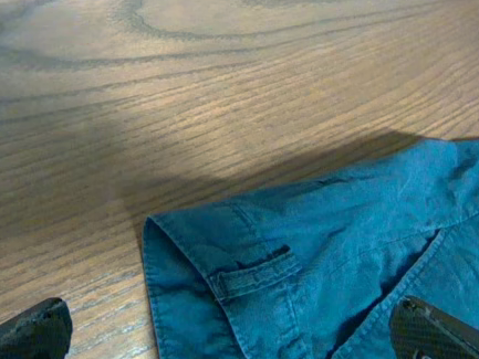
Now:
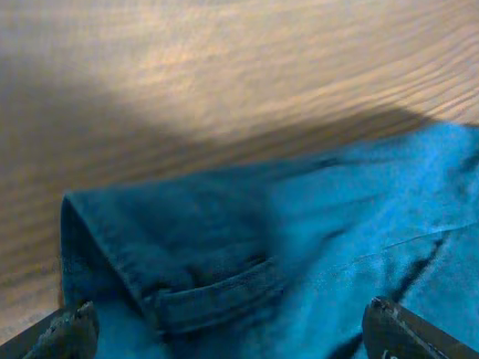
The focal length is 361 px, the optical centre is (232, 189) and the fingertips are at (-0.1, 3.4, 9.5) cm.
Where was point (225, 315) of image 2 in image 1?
[261, 286]
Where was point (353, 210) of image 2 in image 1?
[354, 216]
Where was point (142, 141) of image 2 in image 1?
[191, 177]
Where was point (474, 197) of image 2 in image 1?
[462, 199]
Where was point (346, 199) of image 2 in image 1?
[344, 206]
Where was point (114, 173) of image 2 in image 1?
[173, 201]
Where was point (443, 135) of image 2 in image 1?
[429, 150]
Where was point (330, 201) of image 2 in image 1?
[331, 209]
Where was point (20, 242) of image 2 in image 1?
[115, 253]
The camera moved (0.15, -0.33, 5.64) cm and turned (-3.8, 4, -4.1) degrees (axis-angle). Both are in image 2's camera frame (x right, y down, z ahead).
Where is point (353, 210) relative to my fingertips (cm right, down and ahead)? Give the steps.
Match in image 1: (354, 216)
Lens distortion: small
Without the rotation = (354, 216) rotated by (3.8, -4, 4.1) degrees = (325, 199)
Shift in x = 325 - 353 = -28 px
Pixels from centre = 325 - 232 = 93 px
Depth = (focal length · move right - pixels from centre · move ahead) / shift = (361 · 0.15 - 93 · 5.64) / (-28) = (54.15 - 524.52) / (-28) = -470.37 / (-28) = 16.8 cm
Right of the camera = (x - centre x) · depth / focal length = (353 - 232) · 16.8 / 361 = 5.6 cm
Down from the camera = (y - centre y) · depth / focal length = (210 - 189) · 16.8 / 361 = 1.0 cm
From the fingertips = (right, down, depth) - fingertips = (5.6, 1.0, 16.8) - (-0.1, 3.4, 9.5) = (5.7, -2.4, 7.3) cm
Between the fingers? no
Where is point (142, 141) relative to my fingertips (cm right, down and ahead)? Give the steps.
Match in image 1: (191, 177)
Lens distortion: small
Without the rotation = (191, 177) rotated by (3.8, -4, 4.1) degrees = (167, 149)
Shift in x = 167 - 142 = 25 px
Pixels from centre = 167 - 232 = -65 px
Depth = (focal length · move right - pixels from centre · move ahead) / shift = (361 · 0.15 - (-65) · 5.64) / 25 = (54.15 - (-366.6)) / 25 = 420.75 / 25 = 16.8 cm
Right of the camera = (x - centre x) · depth / focal length = (142 - 232) · 16.8 / 361 = -4.2 cm
Down from the camera = (y - centre y) · depth / focal length = (141 - 189) · 16.8 / 361 = -2.2 cm
From the fingertips = (right, down, depth) - fingertips = (-4.2, -2.2, 16.8) - (-0.1, 3.4, 9.5) = (-4.1, -5.6, 7.3) cm
Between the fingers? no
